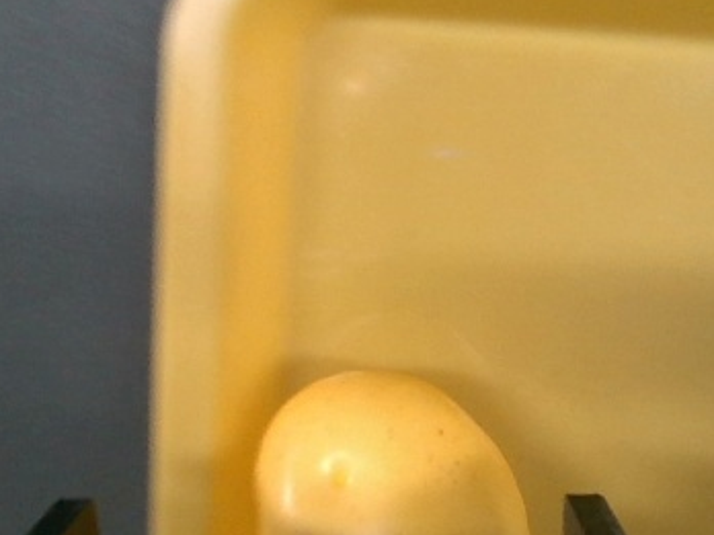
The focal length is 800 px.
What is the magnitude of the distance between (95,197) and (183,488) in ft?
0.26

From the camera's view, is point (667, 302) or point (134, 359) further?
point (134, 359)

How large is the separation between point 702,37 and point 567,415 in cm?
9.8

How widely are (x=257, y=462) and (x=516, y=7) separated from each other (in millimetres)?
128

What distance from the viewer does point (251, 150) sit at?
0.19 m

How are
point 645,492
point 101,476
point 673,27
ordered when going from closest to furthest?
point 673,27 → point 645,492 → point 101,476

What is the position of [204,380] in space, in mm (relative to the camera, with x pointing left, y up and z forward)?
(36, -27, 189)

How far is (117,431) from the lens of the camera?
0.22 metres

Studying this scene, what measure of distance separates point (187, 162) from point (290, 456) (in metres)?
0.07

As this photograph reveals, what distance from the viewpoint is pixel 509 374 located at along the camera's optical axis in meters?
0.20

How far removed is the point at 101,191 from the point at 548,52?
0.12m

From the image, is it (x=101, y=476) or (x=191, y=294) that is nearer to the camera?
(x=191, y=294)

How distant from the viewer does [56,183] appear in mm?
213

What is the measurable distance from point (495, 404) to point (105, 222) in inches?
4.45

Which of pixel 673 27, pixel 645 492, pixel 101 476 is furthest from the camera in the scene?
pixel 101 476

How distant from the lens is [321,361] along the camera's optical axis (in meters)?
0.21

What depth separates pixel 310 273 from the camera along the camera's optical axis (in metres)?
0.20

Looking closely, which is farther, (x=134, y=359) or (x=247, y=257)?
(x=134, y=359)

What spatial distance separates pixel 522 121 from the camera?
192mm

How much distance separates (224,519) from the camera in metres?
0.20

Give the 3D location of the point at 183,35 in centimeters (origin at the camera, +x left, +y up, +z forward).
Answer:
(3.8, 5.0, 17.3)

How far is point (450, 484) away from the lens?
172 millimetres

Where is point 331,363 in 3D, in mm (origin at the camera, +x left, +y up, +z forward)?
(7, -25, 208)
